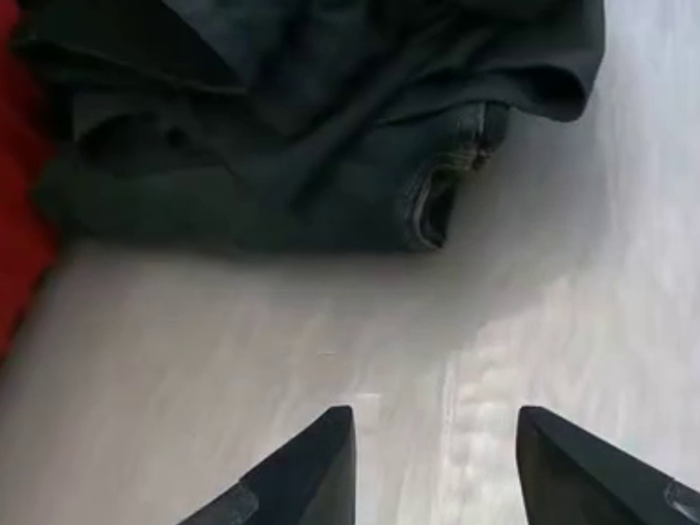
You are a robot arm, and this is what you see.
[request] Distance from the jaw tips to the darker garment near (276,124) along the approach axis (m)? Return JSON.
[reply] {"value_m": 0.173}
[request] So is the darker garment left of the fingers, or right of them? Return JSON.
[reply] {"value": "left"}
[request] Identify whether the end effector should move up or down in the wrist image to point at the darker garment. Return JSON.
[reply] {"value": "up"}
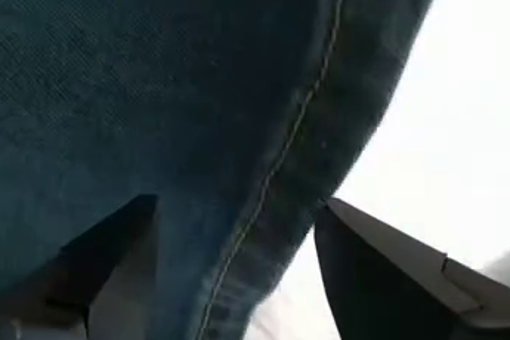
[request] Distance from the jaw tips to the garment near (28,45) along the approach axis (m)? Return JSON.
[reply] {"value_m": 0.024}
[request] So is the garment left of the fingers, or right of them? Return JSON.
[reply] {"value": "left"}
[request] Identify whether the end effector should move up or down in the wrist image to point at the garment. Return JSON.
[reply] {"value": "up"}
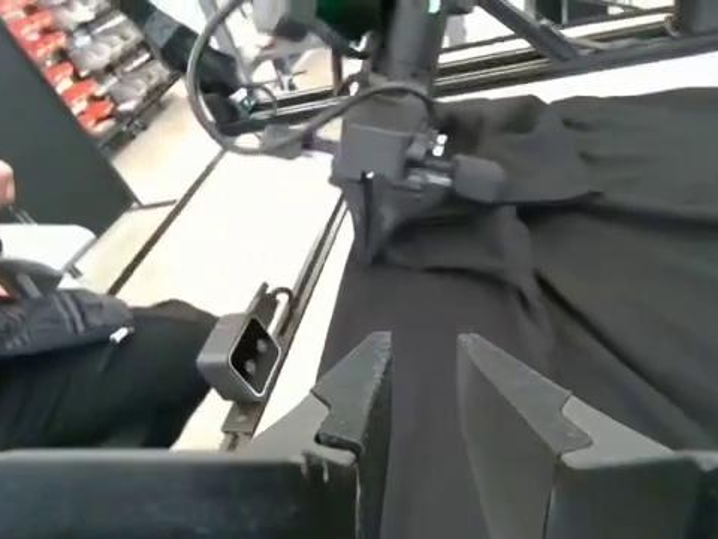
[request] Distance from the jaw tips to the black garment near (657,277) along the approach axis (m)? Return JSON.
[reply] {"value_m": 0.200}
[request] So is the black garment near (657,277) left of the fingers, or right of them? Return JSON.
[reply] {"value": "right"}
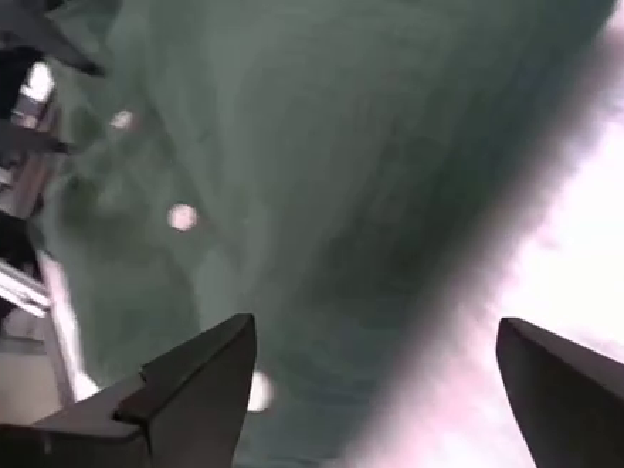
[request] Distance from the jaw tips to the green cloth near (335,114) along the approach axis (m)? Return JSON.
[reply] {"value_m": 0.089}
